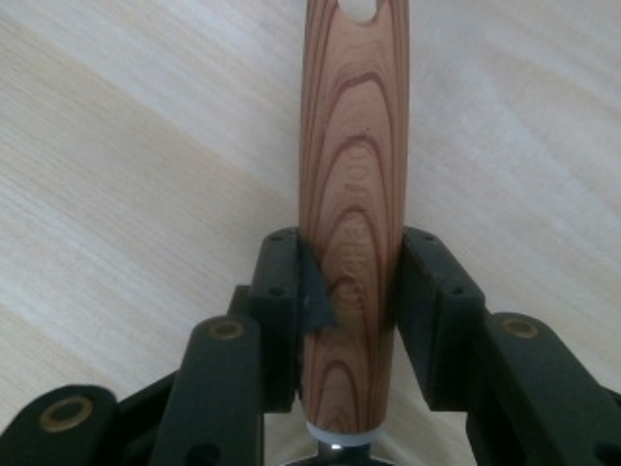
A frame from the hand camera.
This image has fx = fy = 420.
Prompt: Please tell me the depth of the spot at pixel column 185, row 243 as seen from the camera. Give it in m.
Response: Approximately 0.127 meters.

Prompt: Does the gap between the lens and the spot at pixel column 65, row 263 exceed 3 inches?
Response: Yes.

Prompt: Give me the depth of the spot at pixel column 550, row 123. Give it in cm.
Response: Approximately 11.7 centimeters.

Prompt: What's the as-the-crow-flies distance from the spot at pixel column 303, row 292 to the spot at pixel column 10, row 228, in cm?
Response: Approximately 10.7 centimeters.

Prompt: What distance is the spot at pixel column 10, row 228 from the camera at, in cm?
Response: Approximately 13.3 centimeters.

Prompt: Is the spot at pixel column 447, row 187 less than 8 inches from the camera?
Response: Yes.

